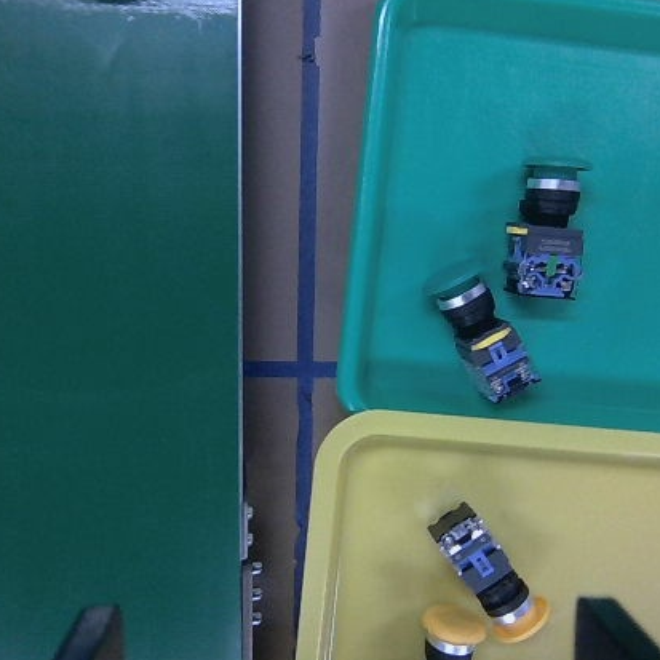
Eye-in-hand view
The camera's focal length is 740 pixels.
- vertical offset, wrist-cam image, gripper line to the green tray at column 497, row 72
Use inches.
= up by 7.3
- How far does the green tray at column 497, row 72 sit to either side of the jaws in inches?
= right by 4.2
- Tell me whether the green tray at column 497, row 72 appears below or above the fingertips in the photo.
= above
